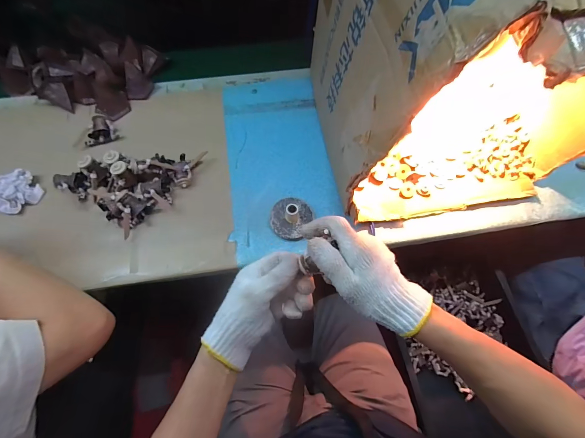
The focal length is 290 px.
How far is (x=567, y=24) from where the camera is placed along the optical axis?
298 mm

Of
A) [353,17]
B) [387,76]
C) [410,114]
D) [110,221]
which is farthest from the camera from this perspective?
[110,221]

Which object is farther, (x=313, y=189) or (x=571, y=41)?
(x=313, y=189)

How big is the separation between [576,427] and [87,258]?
26.27 inches

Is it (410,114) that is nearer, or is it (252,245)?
(410,114)

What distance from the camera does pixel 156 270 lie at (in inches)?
19.46

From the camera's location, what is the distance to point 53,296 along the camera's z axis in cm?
36.7

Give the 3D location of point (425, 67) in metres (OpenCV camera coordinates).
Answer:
(0.123, -0.141, 0.270)

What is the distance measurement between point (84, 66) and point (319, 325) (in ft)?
2.511

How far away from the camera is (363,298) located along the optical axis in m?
0.308

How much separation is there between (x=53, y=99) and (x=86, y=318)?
0.488 metres

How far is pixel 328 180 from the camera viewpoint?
22.11 inches

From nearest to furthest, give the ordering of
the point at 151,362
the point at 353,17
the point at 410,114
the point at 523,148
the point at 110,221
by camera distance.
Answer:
the point at 410,114
the point at 353,17
the point at 110,221
the point at 523,148
the point at 151,362

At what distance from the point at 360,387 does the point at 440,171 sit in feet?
1.426

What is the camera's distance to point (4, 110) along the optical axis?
0.577 metres

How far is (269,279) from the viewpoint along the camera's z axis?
35.3 centimetres

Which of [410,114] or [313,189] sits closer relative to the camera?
[410,114]

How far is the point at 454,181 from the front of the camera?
553 mm

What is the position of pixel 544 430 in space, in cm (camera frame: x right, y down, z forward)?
(24.6, 20.7, 28.3)

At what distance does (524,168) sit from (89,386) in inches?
35.72

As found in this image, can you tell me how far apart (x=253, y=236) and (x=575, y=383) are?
2.506ft

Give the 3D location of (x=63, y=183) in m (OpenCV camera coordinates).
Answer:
(-0.409, -0.064, 0.519)

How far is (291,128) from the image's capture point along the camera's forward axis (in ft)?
1.984
